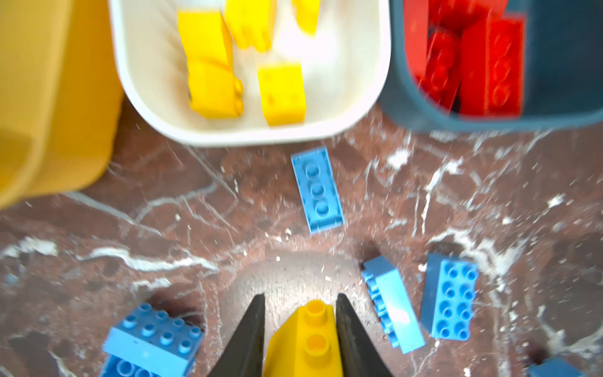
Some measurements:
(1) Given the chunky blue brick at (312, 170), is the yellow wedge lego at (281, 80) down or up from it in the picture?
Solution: up
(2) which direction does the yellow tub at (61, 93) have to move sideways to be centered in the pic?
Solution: right
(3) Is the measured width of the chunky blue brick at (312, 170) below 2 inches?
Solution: yes
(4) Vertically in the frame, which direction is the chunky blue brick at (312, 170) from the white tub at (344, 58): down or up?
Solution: down
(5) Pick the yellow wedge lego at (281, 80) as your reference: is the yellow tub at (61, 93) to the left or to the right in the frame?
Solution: left
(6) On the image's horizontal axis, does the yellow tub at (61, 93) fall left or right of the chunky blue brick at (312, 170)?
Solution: left
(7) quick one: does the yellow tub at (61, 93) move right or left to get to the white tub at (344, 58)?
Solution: right
